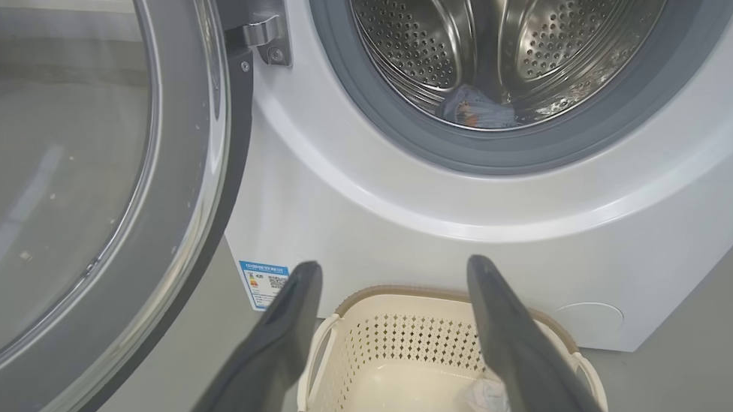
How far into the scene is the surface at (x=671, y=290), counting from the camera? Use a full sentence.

In this image, the depth of the surface at (x=671, y=290) is roughly 407 millimeters.

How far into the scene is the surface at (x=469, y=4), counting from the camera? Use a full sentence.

In this image, the depth of the surface at (x=469, y=4) is roughly 537 millimeters.

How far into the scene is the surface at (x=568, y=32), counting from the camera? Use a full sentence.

In this image, the depth of the surface at (x=568, y=32) is roughly 541 millimeters.

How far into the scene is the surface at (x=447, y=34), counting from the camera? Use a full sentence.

In this image, the depth of the surface at (x=447, y=34) is roughly 565 millimeters.

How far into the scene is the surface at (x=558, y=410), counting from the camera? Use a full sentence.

In this image, the depth of the surface at (x=558, y=410) is roughly 61 millimeters.

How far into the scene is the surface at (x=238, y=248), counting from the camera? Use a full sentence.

In this image, the depth of the surface at (x=238, y=248) is roughly 476 millimeters.

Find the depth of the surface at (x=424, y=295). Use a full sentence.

From the viewpoint of this photo, the surface at (x=424, y=295) is 457 millimeters away.

